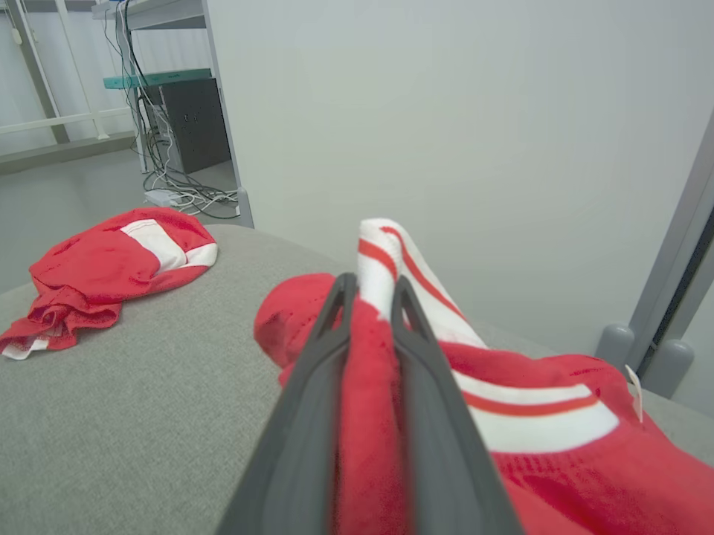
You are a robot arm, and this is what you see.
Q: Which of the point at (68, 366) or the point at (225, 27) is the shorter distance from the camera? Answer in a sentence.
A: Of the two, the point at (68, 366) and the point at (225, 27), the one nearest the camera is the point at (68, 366).
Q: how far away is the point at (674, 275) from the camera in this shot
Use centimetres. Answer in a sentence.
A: The image puts the point at (674, 275) at a depth of 43.1 cm.
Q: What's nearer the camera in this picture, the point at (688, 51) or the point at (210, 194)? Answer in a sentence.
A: Between the point at (210, 194) and the point at (688, 51), the nearer to the camera turns out to be the point at (688, 51).
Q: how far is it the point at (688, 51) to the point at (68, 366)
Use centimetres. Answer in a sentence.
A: The distance separating the point at (688, 51) and the point at (68, 366) is roughly 65.6 cm.
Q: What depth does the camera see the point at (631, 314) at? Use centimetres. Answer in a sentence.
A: In this image, the depth of the point at (631, 314) is roughly 48.0 cm.
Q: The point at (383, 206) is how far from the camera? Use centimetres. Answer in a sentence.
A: The camera sees the point at (383, 206) at a depth of 71.3 cm.
